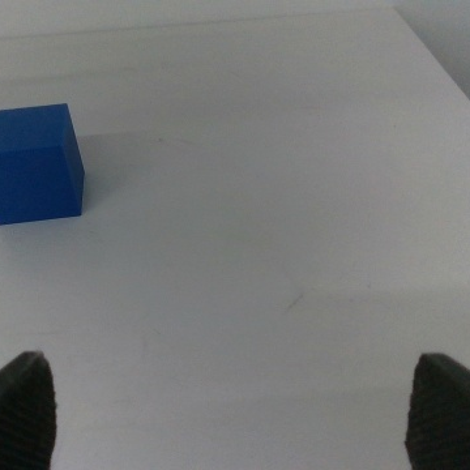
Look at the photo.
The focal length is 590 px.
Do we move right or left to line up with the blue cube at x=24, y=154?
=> left
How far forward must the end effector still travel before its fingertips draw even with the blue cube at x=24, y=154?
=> 23.2 centimetres
